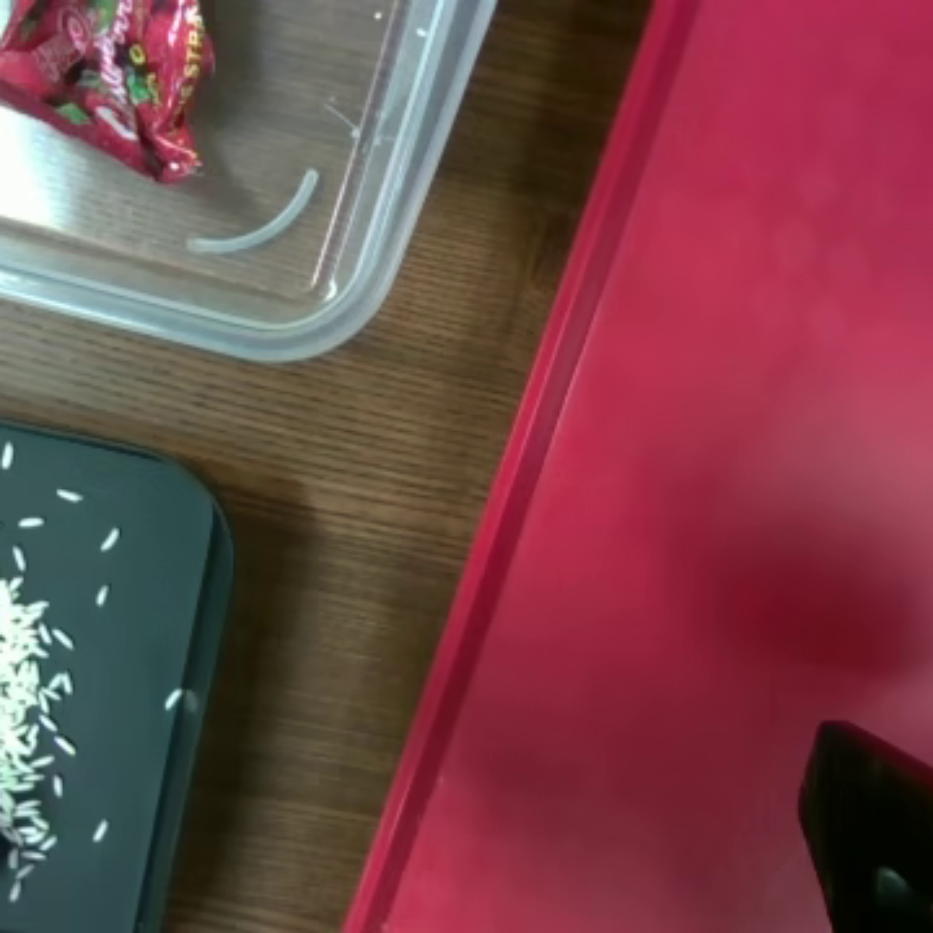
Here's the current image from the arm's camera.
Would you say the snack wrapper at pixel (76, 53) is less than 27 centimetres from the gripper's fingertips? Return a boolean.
true
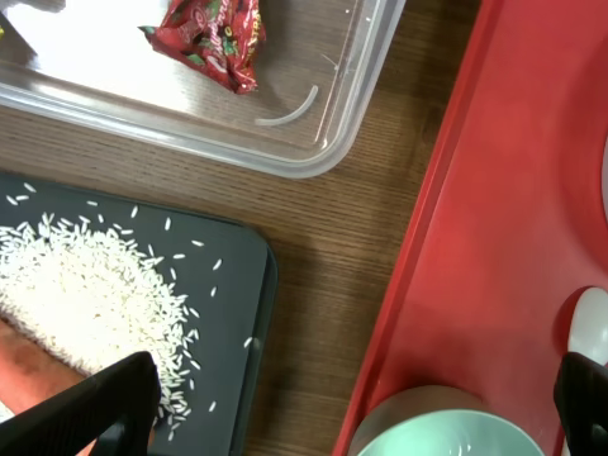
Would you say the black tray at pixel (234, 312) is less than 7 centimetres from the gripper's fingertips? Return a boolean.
false
